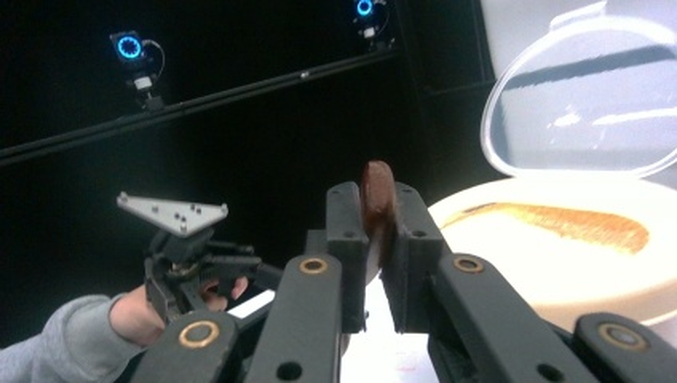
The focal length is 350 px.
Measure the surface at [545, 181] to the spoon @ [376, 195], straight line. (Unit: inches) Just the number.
11.1

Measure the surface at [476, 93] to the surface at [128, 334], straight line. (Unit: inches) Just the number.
56.8

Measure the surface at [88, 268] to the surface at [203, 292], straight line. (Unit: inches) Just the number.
36.9

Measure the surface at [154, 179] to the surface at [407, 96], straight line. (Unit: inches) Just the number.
42.7

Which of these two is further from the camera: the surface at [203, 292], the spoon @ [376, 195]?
surface at [203, 292]

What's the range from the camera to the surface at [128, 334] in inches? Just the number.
13.3

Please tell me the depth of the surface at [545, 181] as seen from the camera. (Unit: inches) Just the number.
12.2

